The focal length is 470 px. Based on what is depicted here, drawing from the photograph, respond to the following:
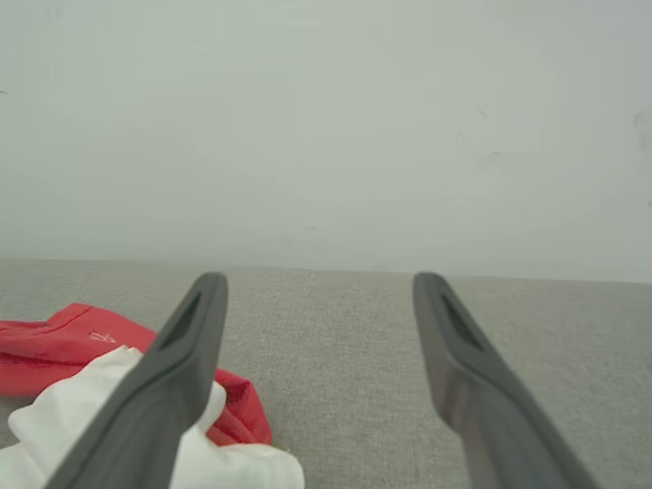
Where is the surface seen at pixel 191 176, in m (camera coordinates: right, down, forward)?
(-0.183, -0.093, 0.636)

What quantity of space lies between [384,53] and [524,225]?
10.96 inches

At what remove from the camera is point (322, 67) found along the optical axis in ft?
1.841

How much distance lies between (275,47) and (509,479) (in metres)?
0.567

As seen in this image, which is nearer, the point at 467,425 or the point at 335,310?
the point at 467,425

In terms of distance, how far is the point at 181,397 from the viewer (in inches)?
3.25

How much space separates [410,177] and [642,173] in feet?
0.904

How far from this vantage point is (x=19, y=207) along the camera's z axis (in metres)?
0.691

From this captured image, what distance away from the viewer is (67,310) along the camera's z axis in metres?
0.343

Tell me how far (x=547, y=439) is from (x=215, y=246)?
64.0 cm

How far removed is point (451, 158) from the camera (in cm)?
58.6

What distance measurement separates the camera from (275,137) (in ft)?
1.973

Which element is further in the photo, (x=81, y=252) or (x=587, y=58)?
(x=81, y=252)

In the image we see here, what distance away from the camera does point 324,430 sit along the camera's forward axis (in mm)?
262

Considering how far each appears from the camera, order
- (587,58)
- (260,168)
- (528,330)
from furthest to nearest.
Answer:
(260,168) → (587,58) → (528,330)

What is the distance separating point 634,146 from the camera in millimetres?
554

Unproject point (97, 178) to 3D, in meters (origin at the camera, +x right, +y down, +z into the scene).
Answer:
(-0.323, -0.094, 0.654)

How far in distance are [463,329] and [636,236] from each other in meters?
0.627

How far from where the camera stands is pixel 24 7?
573 mm

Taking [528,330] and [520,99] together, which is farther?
[520,99]

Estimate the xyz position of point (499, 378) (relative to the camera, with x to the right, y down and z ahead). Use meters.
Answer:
(0.028, 0.022, 0.076)

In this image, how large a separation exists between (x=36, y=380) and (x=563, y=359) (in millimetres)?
336

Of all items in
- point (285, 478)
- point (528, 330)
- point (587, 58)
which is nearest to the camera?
point (285, 478)
